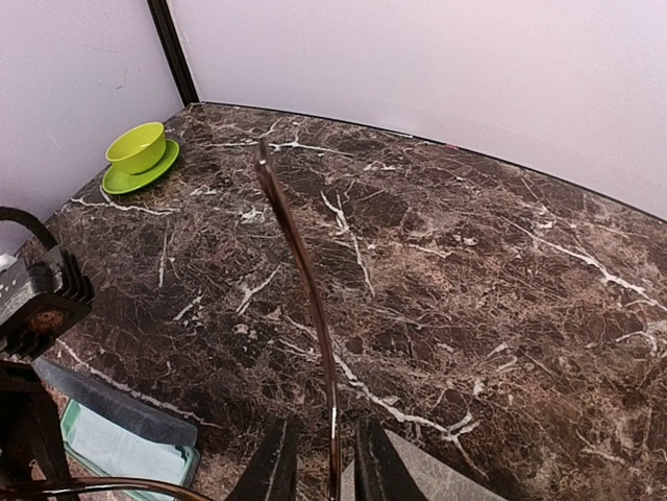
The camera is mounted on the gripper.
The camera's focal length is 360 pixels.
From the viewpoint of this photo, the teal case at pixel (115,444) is 0.260 m away.
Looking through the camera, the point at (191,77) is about 0.729 m away.
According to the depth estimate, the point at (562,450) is 0.214 m from the camera.
